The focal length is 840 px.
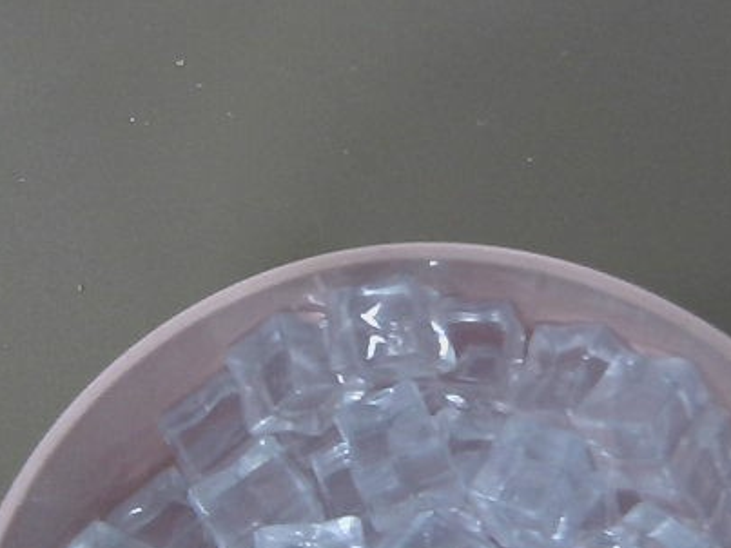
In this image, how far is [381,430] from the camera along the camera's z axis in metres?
0.20

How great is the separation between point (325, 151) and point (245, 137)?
0.090 ft

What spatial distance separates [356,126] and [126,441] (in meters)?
0.12

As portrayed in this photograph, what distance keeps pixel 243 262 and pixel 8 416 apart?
0.09 metres

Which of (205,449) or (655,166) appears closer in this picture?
(205,449)

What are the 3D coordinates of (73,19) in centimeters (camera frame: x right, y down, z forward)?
(-10.0, -8.7, 29.2)

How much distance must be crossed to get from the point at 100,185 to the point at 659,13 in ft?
0.63

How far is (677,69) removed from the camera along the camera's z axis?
0.840 ft

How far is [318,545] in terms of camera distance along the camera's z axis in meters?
0.20

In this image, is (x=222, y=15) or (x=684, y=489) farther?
(x=222, y=15)

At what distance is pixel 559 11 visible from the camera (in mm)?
263

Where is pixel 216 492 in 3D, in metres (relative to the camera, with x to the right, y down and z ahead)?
(-0.035, 0.051, 0.203)

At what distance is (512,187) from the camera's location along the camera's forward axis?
263 millimetres

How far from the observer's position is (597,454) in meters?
0.19

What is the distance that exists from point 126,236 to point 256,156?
0.05 m

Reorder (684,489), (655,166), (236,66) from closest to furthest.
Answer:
(684,489) < (655,166) < (236,66)

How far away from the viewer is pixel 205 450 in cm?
20.3

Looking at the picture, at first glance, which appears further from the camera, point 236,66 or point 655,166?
point 236,66

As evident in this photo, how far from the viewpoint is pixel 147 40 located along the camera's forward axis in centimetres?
28.7

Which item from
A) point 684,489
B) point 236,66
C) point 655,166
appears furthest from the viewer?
point 236,66

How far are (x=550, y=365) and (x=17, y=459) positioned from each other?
18.6 cm

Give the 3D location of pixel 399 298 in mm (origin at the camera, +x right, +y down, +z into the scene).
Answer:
(8, 5, 188)

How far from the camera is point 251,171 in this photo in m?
0.28
